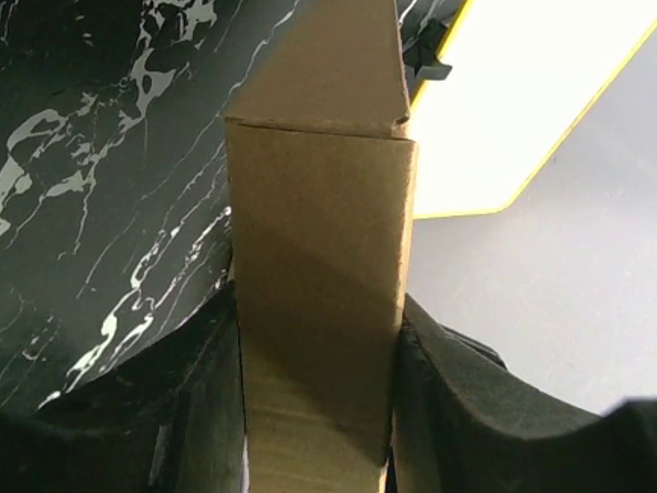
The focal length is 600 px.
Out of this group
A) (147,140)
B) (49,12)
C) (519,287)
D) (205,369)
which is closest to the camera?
(205,369)

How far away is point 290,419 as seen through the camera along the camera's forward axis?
130mm

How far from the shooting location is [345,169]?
0.098 meters

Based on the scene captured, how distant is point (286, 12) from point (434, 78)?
0.213m

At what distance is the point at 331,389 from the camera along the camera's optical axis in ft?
0.407

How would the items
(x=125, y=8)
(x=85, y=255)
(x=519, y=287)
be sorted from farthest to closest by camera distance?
(x=519, y=287)
(x=85, y=255)
(x=125, y=8)

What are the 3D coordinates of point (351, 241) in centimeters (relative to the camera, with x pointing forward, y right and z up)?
(10.5, 0.4, 0.1)

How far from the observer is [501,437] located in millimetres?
51

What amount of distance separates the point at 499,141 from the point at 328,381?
19.96 inches

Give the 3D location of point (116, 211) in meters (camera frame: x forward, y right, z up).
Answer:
(0.274, -0.098, 0.016)

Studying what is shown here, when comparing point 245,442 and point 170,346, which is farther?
point 245,442

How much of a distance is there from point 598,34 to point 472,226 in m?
0.293

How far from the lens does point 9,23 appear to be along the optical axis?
6.33 inches

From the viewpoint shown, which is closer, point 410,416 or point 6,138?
point 410,416

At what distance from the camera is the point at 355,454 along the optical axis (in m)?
0.133

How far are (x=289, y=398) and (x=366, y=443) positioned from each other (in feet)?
0.067

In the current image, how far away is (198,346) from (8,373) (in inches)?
9.44

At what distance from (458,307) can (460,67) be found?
343 millimetres

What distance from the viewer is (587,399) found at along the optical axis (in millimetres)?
707

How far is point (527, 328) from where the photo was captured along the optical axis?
723 mm

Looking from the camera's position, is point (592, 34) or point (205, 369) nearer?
point (205, 369)

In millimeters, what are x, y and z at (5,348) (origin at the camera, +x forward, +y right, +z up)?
(273, -149, -47)

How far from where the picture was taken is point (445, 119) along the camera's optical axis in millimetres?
530
